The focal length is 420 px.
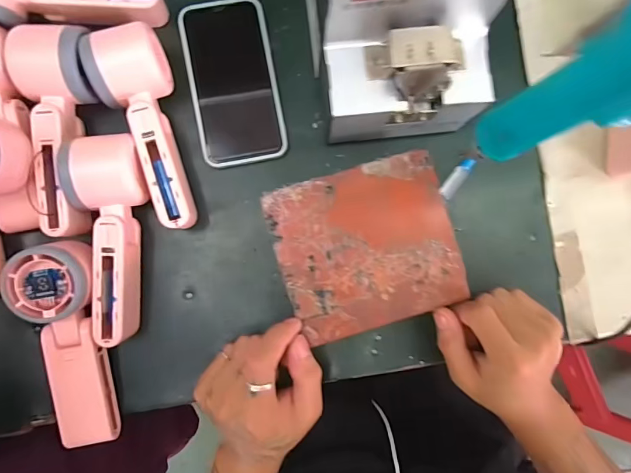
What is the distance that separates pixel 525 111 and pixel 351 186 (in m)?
0.14

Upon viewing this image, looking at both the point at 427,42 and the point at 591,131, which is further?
the point at 591,131

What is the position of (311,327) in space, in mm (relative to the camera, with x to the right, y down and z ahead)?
(-3, 73, 332)

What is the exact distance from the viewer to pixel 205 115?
37.3 centimetres

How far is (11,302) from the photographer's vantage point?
31.6cm

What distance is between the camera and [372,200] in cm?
34.2

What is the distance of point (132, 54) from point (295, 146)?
0.15 meters

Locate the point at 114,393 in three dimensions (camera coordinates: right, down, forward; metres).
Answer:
(-0.172, 0.134, 0.360)

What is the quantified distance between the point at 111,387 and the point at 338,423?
353 millimetres

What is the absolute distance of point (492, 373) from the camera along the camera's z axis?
12.90 inches

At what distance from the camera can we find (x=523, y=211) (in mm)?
380

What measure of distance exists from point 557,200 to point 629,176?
0.235ft

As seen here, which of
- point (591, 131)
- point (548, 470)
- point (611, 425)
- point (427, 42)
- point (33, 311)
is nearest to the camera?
point (427, 42)

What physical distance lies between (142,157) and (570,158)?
1.236 ft

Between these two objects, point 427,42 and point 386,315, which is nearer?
point 427,42

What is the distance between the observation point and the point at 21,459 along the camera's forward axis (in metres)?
0.35

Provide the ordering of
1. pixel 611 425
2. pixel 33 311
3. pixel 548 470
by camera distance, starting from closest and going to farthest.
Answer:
pixel 33 311
pixel 548 470
pixel 611 425

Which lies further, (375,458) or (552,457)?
(375,458)

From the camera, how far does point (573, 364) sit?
3.095ft

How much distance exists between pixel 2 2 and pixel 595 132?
0.52 meters

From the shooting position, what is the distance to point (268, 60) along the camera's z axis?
37.7cm

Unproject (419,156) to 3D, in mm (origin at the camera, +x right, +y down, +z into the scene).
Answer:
(86, -66, 343)

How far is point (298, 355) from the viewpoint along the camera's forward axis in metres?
0.32
